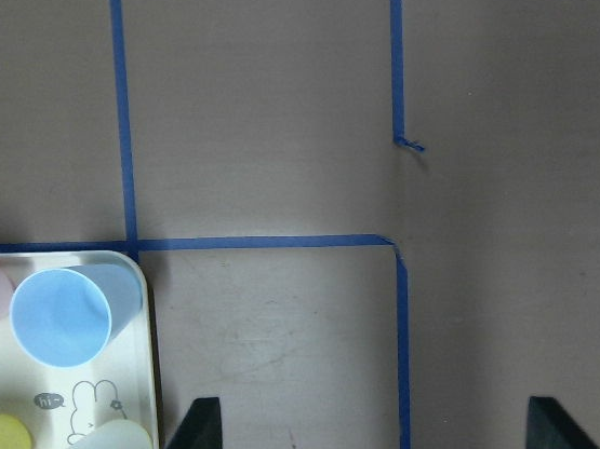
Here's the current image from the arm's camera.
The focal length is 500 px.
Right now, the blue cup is 367mm from the gripper tips.
